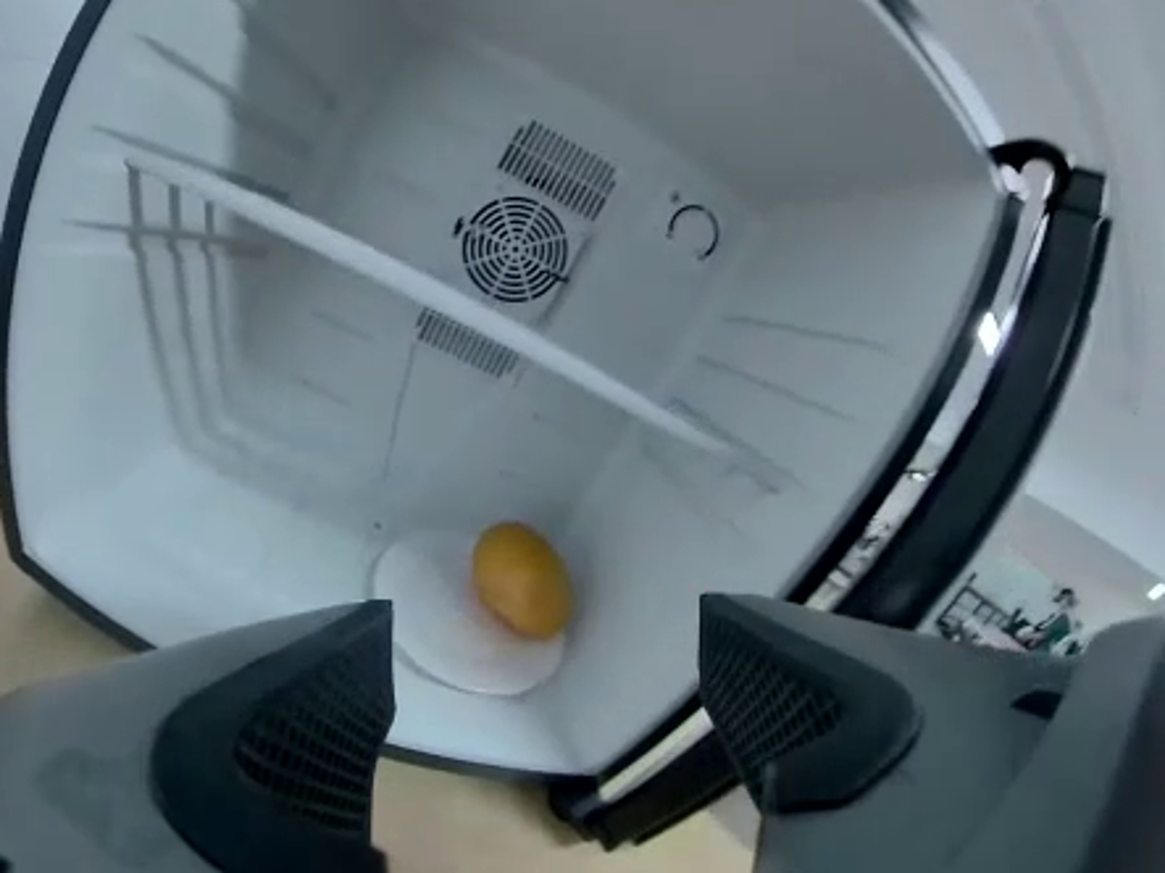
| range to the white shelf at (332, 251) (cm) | 14 |
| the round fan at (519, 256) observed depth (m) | 0.28 |
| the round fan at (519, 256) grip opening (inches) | 3 |
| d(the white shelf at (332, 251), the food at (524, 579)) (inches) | 9 |
